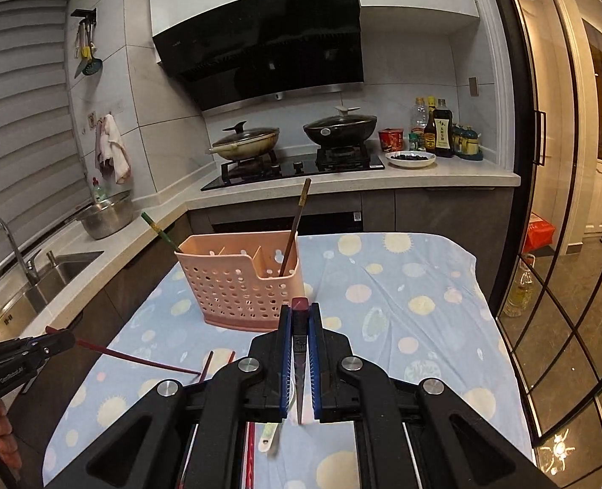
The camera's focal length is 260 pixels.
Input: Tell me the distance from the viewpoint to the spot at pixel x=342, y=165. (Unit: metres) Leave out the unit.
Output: 1.000
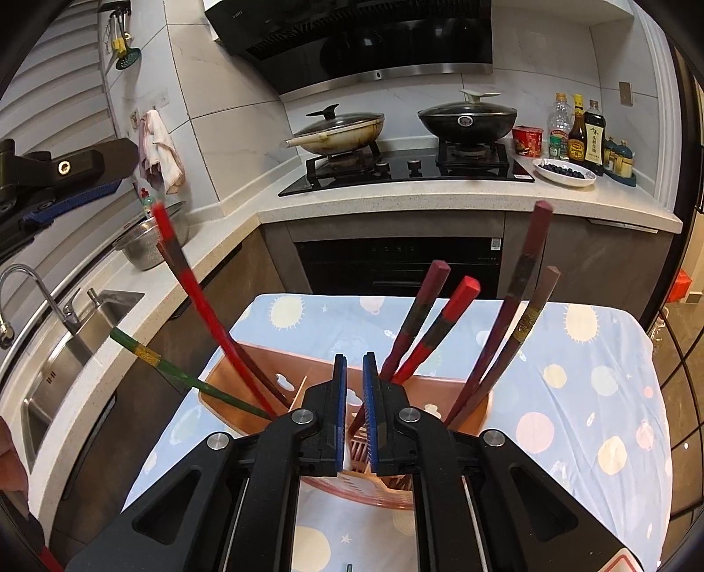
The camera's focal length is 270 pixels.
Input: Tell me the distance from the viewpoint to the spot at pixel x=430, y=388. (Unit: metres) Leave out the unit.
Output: 0.151
